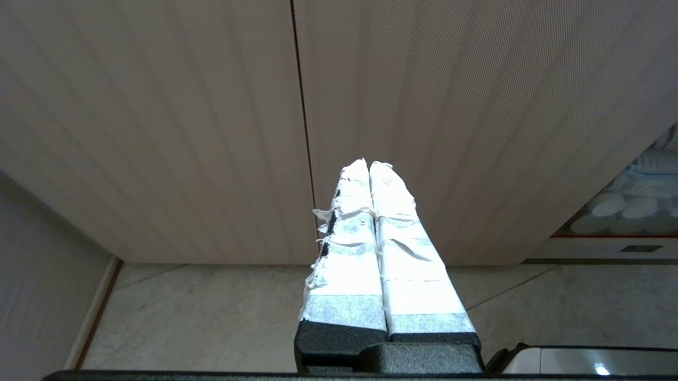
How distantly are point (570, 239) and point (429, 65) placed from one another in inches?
23.09

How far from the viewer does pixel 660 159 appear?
1.880 feet

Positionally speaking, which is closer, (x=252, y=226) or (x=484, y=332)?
(x=252, y=226)

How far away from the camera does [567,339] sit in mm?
700

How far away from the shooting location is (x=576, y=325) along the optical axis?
0.71 m

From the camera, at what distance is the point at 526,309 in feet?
2.40

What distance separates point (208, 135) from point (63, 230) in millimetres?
455

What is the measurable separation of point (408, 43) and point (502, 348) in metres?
0.65

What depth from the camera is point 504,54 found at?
12.14 inches

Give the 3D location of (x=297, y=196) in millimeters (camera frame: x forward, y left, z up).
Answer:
(506, 61, -1)

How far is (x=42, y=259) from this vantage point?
0.60 m

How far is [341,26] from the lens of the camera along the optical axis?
0.939 ft

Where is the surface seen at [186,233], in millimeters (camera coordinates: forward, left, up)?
(609, 270, -65)

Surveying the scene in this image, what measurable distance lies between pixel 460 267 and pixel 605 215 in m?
0.30

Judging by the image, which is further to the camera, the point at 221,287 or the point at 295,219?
the point at 221,287

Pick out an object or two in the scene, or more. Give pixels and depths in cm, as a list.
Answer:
- tiled floor (212, 317): 72.3 cm

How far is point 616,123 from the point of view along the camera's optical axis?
382 mm

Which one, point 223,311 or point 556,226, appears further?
point 223,311
